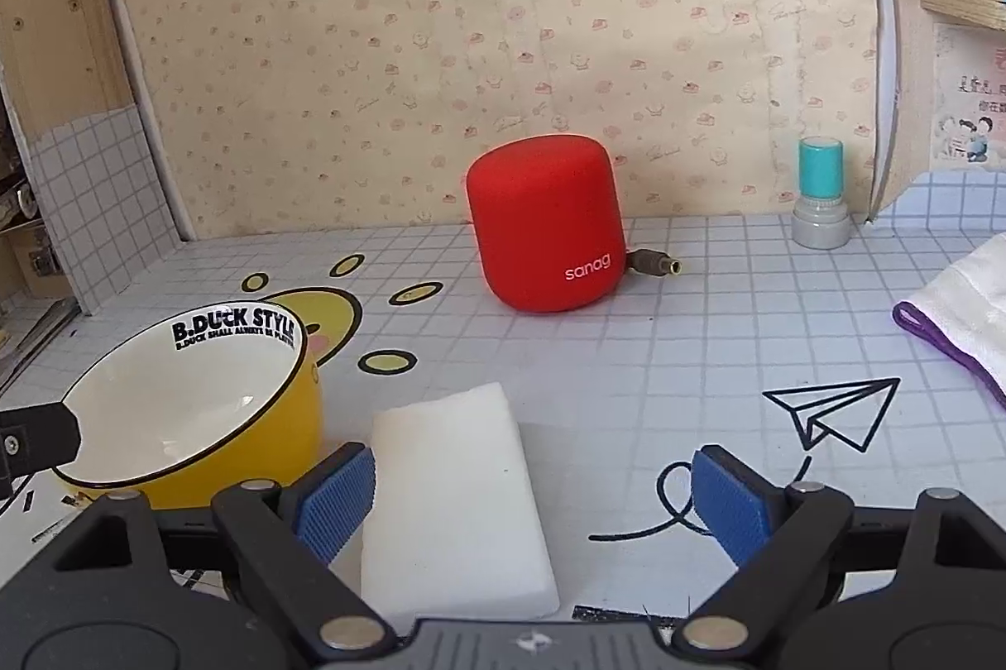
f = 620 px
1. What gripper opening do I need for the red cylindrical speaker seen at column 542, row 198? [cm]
In reality, the red cylindrical speaker seen at column 542, row 198 is 7.5 centimeters wide.
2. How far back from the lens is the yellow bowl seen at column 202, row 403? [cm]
The yellow bowl seen at column 202, row 403 lies at roughly 24.4 centimeters from the camera.
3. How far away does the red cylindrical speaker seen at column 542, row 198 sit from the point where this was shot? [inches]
The depth of the red cylindrical speaker seen at column 542, row 198 is 11.6 inches.
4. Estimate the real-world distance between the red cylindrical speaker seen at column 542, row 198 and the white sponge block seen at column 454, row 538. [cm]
The distance separating the red cylindrical speaker seen at column 542, row 198 and the white sponge block seen at column 454, row 538 is roughly 16.8 centimeters.
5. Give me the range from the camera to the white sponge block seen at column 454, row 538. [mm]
Along the camera's viewing axis, the white sponge block seen at column 454, row 538 is 186 millimeters out.
